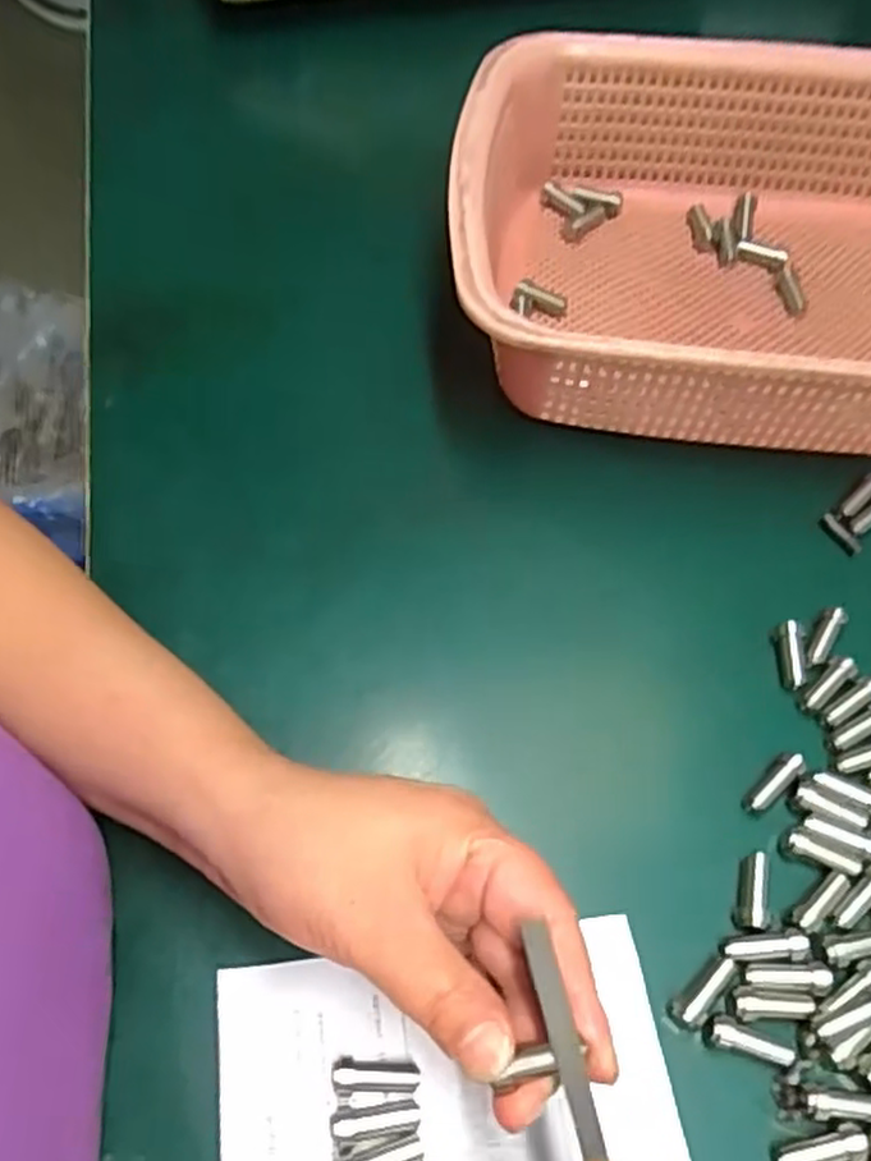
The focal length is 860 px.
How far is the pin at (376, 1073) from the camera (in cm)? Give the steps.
Edges: (332, 1073), (421, 1072)
Actual span ≈ 2.8 cm
Span in the image = sqrt((421 - 332)^2 + (1073 - 1072)^2) = 89 px
Depth = focal length * actual span / span in the image = 860 * 2.8 / 89 = 27.1 cm
